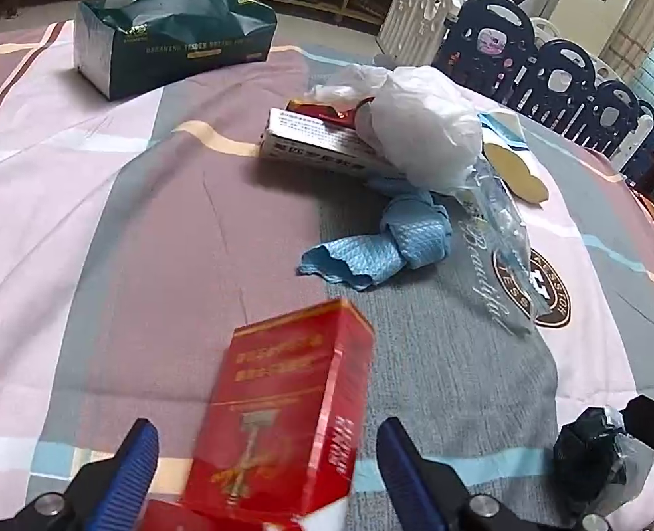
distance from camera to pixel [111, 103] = 0.26 metres
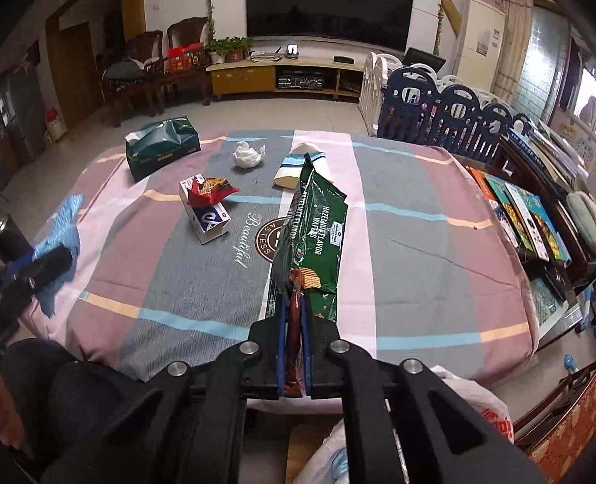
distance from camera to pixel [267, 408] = 0.19 metres
